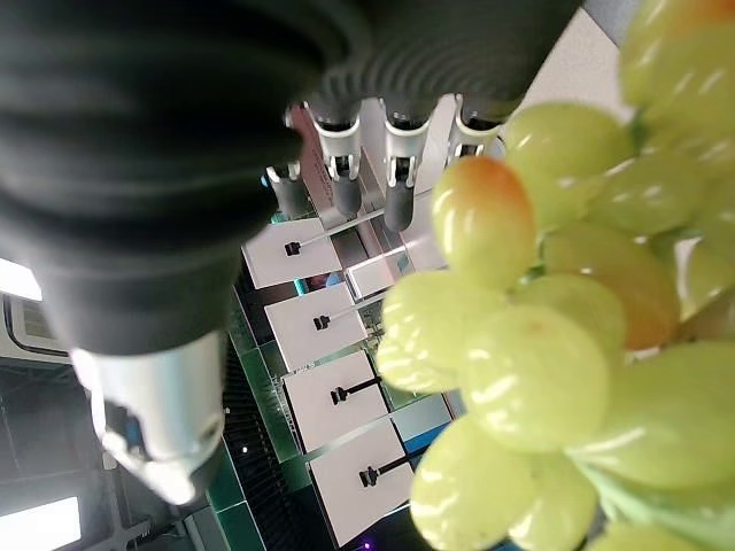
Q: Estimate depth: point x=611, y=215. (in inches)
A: That's 3.2 inches.
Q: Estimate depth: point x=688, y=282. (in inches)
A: That's 2.9 inches.
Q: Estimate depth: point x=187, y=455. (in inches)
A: That's 4.0 inches.
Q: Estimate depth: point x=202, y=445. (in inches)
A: That's 4.1 inches.
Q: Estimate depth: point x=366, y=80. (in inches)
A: That's 2.8 inches.
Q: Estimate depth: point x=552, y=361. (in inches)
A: That's 2.3 inches.
